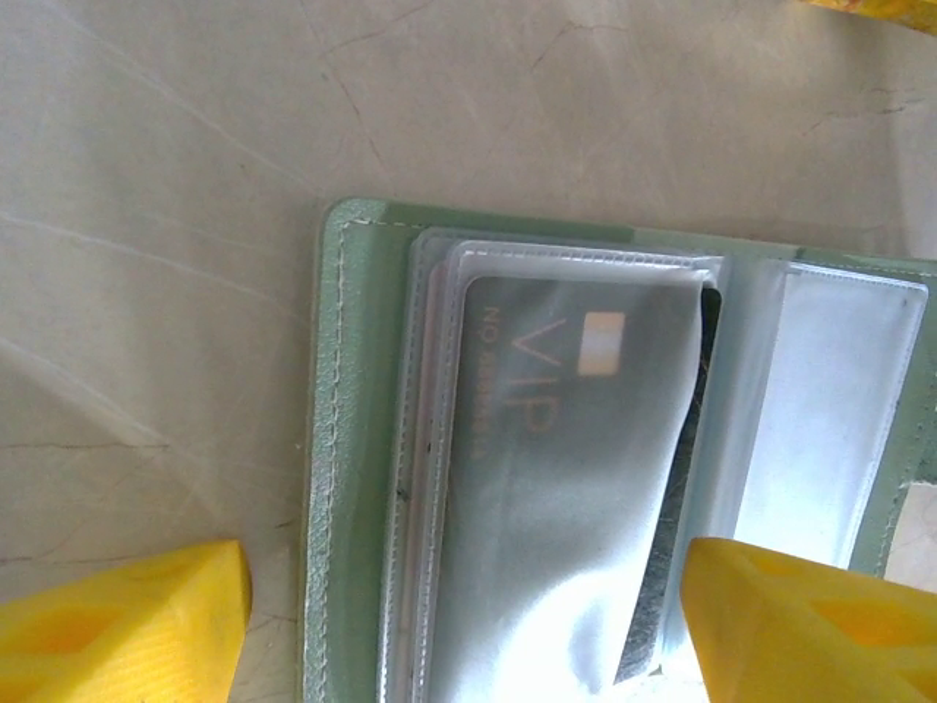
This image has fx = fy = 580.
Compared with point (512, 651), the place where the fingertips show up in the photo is higher.
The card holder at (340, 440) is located 1 inch from the end effector's fingertips.
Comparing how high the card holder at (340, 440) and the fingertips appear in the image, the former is higher.
